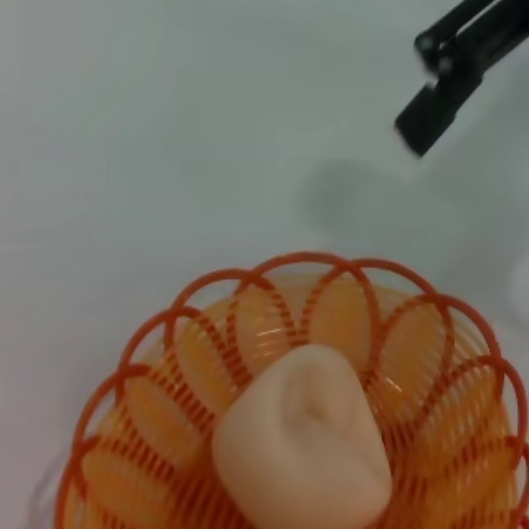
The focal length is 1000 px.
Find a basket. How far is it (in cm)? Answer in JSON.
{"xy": [129, 399], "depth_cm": 32.1}
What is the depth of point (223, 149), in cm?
49.0
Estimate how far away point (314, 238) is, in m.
0.450
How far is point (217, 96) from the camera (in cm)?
52.2
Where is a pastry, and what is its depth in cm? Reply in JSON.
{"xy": [301, 443], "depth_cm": 29.2}
